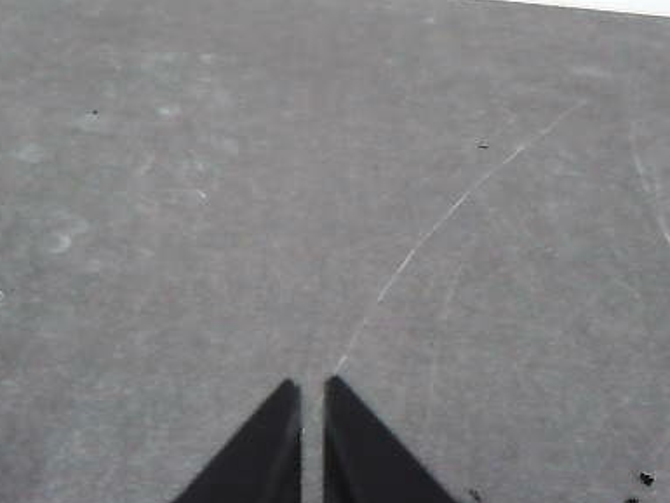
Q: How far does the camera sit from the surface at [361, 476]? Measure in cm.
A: 9 centimeters
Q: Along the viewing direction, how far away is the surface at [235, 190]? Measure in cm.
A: 39 centimeters
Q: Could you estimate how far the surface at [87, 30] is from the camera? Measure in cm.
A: 53 centimeters
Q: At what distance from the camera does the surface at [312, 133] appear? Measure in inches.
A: 18 inches
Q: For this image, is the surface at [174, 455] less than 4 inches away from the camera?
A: no
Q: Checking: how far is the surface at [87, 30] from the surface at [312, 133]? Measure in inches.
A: 8 inches
